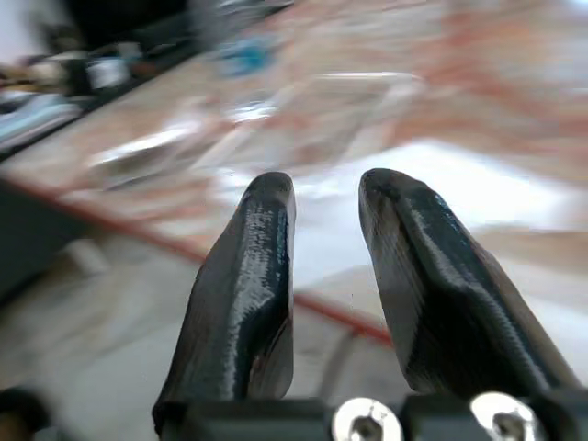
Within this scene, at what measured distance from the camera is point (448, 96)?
32.3 cm

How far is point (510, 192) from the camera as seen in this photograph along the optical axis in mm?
215

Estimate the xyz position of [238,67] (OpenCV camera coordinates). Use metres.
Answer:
(-0.049, -0.132, 0.330)

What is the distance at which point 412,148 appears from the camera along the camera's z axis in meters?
0.27

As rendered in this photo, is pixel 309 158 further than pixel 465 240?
Yes

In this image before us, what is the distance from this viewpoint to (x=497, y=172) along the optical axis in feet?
0.76

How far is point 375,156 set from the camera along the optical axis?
26.4 centimetres

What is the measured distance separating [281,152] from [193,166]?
0.07 metres

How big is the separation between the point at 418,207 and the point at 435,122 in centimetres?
25.0

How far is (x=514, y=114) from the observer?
0.28m

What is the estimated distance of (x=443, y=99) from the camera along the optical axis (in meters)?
0.32

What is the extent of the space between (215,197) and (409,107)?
181 millimetres

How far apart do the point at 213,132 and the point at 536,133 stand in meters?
0.26

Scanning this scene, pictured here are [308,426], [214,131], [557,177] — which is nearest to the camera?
[308,426]

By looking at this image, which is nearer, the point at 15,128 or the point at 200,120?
the point at 200,120

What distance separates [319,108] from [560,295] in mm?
245

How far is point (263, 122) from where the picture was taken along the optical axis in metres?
0.34

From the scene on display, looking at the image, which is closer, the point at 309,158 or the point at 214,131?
the point at 309,158

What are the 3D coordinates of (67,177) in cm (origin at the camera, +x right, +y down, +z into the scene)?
(-20.5, -3.5, 33.7)

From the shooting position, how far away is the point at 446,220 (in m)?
0.07

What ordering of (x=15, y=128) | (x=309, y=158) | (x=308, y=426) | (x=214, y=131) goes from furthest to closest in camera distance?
(x=15, y=128)
(x=214, y=131)
(x=309, y=158)
(x=308, y=426)

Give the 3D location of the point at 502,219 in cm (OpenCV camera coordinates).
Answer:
(11.1, 0.1, 20.0)

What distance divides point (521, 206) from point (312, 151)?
0.14m
